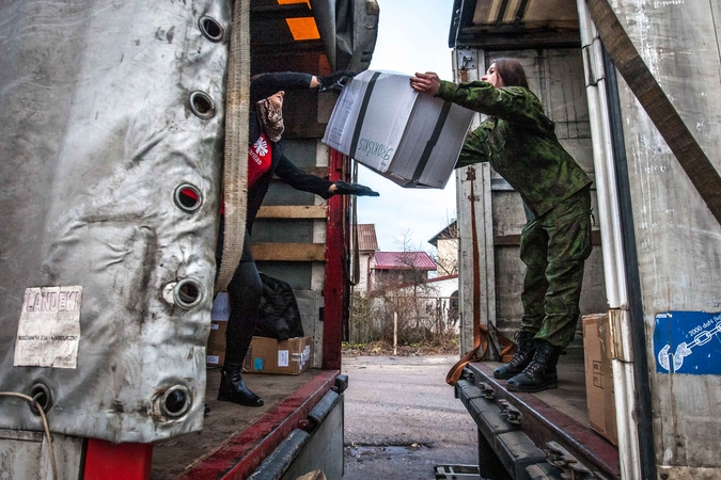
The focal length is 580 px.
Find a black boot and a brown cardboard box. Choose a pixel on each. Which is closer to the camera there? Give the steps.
Black boot: pixel (538, 370), depth ≈ 300.2 cm
Brown cardboard box: pixel (599, 376), depth ≈ 226.7 cm
Depths: 226.7 < 300.2
Answer: brown cardboard box
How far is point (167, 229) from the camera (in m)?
1.567
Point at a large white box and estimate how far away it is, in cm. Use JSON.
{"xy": [397, 129], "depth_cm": 279.0}
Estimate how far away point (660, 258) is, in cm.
178.9
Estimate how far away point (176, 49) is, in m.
1.646
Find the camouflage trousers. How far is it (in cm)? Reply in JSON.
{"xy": [554, 268], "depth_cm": 297.1}
